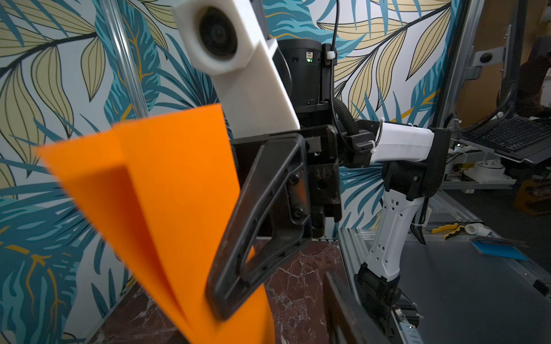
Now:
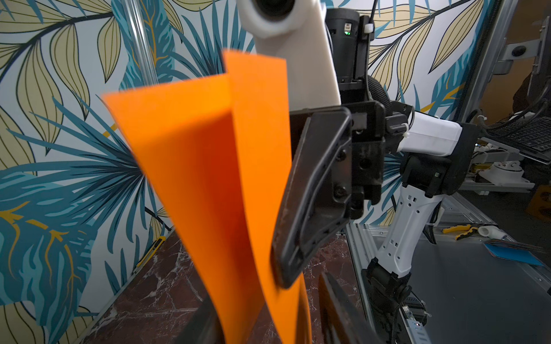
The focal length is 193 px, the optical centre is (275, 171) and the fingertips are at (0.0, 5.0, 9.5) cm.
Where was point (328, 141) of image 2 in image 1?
[276, 169]
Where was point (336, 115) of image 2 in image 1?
[287, 142]
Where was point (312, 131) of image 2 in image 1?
[263, 160]
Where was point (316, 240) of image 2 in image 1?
[268, 265]
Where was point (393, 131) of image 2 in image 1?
[359, 148]
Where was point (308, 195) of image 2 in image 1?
[252, 224]
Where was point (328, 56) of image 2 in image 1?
[280, 88]
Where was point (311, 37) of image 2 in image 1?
[261, 72]
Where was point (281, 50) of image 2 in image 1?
[236, 83]
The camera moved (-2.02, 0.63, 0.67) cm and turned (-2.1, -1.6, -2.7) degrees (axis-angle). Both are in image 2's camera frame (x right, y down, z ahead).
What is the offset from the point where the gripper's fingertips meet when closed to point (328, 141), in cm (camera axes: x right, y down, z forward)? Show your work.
Match in image 1: (276, 169)
Lens distortion: small
Without the rotation = (276, 169) rotated by (2.1, 1.6, 2.7) degrees = (282, 162)
Disparity in x = 282 - 328 = -46 px
Pixels from centre = 282 - 275 = 7 px
Depth = (focal length * move right - pixels from centre * move ahead) / disparity = (193 * (-2.02) - 7 * 0.67) / (-46) = (-389.86 - 4.69) / (-46) = -394.55 / (-46) = 8.6 cm
Right of the camera = (x - centre x) * depth / focal length = (328 - 275) * 8.6 / 193 = 2.4 cm
Down from the camera = (y - centre y) * depth / focal length = (141 - 171) * 8.6 / 193 = -1.3 cm
Offset = (right, down, depth) - fingertips = (2.4, -1.3, 8.6) - (0.0, 5.0, 9.5) = (2.4, -6.3, -0.9) cm
If I closed now, would that point be between the fingertips? no
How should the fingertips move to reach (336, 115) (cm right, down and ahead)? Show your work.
Match in image 1: (287, 142)
Lens distortion: small
Without the rotation = (287, 142) rotated by (2.1, 1.6, 2.7) degrees = (294, 135)
Disparity in x = 294 - 336 = -42 px
Pixels from centre = 294 - 275 = 19 px
Depth = (focal length * move right - pixels from centre * move ahead) / disparity = (193 * (-2.02) - 19 * 0.67) / (-42) = (-389.86 - 12.73) / (-42) = -402.59 / (-42) = 9.6 cm
Right of the camera ~ 3.1 cm
Down from the camera ~ -2.6 cm
Offset = (right, down, depth) - fingertips = (3.1, -2.6, 9.6) - (0.0, 5.0, 9.5) = (3.1, -7.6, 0.1) cm
If I closed now, would that point be between the fingertips? no
